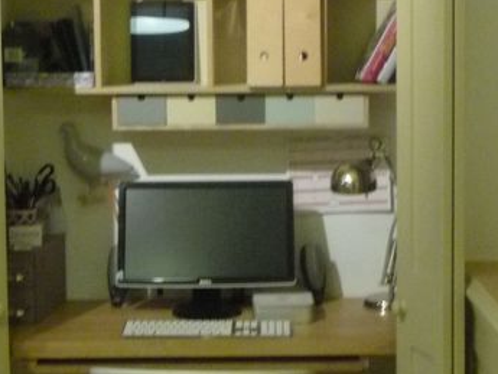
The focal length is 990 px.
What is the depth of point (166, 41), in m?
2.770
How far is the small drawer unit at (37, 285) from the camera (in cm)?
268.2
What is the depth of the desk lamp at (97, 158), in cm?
289.3
